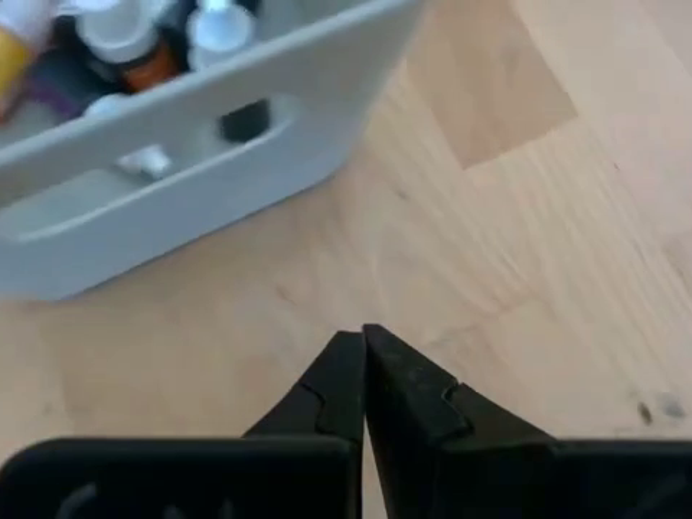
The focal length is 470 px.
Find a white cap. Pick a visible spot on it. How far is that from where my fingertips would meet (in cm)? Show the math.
Where the fingertips would meet: pixel (361, 340), depth ≈ 10.9 cm
White cap: pixel (117, 29), depth ≈ 13.1 cm
Ahead = object depth - fingertip depth = 13.1 - 10.9 = 2.2 cm
Right of the fingertips ≈ -6.7 cm
Down from the fingertips ≈ -8.4 cm
Distance = √(ahead² + right² + down²) = √(2.2² + (-6.7)² + (-8.4)²) = 11.0 cm
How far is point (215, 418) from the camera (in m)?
0.135
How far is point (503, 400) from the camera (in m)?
0.140
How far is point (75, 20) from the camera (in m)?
0.137
